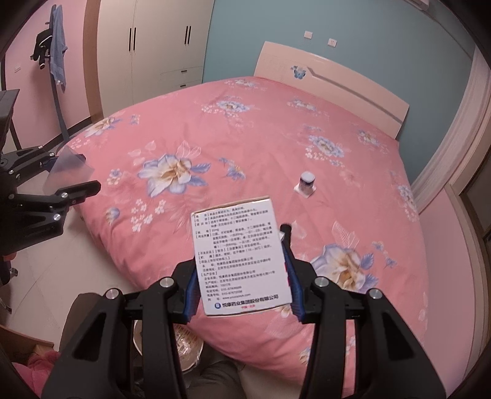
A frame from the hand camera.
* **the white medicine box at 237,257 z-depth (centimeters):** 9
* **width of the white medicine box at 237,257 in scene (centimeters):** 4
